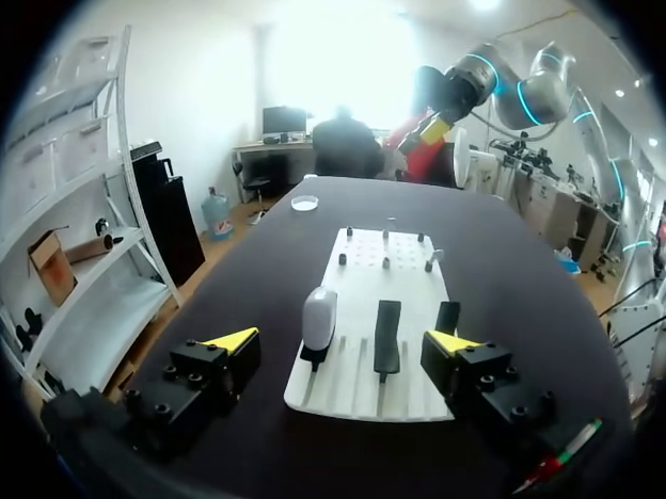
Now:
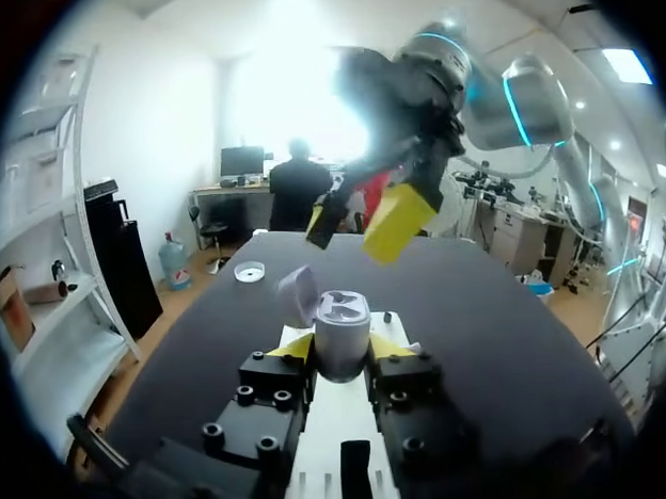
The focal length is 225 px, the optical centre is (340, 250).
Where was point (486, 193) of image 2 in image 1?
[524, 163]
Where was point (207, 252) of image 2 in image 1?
[249, 205]
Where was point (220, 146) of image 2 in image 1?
[261, 106]
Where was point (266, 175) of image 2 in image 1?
[309, 132]
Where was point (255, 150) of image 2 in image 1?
[297, 111]
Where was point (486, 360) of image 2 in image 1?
[500, 282]
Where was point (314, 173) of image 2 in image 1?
[357, 129]
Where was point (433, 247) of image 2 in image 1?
[466, 198]
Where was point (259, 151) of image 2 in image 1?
[301, 112]
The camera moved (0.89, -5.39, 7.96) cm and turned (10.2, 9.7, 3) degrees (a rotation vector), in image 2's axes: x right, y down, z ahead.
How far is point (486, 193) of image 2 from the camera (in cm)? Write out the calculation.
In image 1: (524, 163)
Lens distortion: too large to triangulate
Depth by eye ≈ 174.4 cm
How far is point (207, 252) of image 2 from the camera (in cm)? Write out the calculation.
In image 1: (249, 205)
Lens distortion: too large to triangulate
Depth by eye ≈ 222.0 cm
